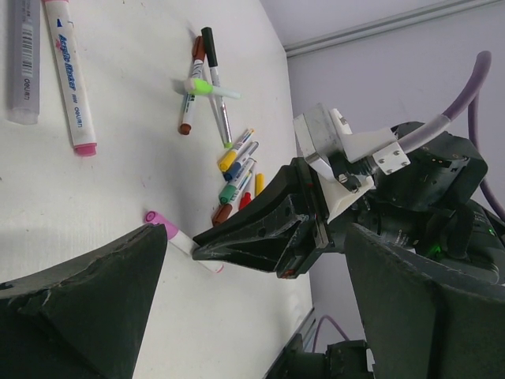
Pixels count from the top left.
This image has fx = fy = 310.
<question>Lateral offset, tool tip to the grey pen seen at column 25, row 100?
A: right: 11.7 centimeters B: left: 11.7 centimeters</question>
<answer>B: left: 11.7 centimeters</answer>
<question>is the pink cap seen at column 153, row 215 more right than the gripper fingers
A: Yes B: No</question>
<answer>B: No</answer>
<question>In the direction the gripper is pointing, how far off is the pink cap seen at column 153, row 215?
A: 8.8 centimeters B: 6.1 centimeters</question>
<answer>B: 6.1 centimeters</answer>
<question>Is the grey pen seen at column 25, row 100 beyond where the jaws end up after a 3 centimeters advance along their pointing direction?
A: Yes B: No</question>
<answer>A: Yes</answer>
